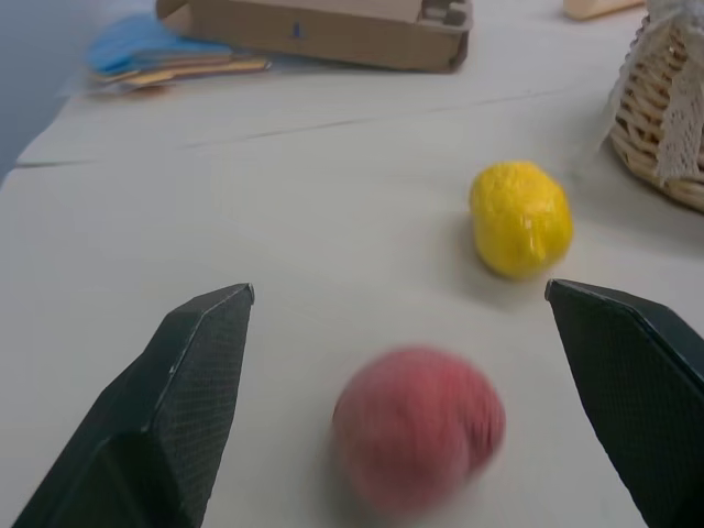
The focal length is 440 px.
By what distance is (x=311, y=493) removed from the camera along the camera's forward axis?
13.8cm

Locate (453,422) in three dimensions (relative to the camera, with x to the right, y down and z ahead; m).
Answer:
(0.030, 0.046, 0.126)

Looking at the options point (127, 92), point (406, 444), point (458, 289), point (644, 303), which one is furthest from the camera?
point (127, 92)

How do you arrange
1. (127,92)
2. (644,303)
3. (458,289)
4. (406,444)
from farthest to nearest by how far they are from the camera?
(127,92)
(458,289)
(406,444)
(644,303)

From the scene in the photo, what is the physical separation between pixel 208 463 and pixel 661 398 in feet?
0.235

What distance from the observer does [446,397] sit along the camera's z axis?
0.421 ft

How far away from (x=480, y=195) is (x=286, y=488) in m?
0.159

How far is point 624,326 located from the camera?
0.237ft

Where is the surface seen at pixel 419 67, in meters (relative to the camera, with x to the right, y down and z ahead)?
(0.072, -0.209, 0.451)

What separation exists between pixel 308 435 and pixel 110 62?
1.576 ft

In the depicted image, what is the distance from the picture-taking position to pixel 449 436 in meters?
0.124

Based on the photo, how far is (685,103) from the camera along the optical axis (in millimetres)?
233

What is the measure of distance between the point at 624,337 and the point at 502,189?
0.147 m

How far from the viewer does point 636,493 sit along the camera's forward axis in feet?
0.231

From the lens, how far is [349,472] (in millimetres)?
138

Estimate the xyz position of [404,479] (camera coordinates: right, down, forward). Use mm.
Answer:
(15, 61, 124)

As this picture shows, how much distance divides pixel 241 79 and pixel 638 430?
0.453 metres

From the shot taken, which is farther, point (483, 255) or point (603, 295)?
point (483, 255)

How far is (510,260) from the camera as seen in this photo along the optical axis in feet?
0.679

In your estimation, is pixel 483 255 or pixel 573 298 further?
pixel 483 255

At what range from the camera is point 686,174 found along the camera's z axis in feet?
0.813

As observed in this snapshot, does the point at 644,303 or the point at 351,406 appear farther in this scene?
the point at 351,406
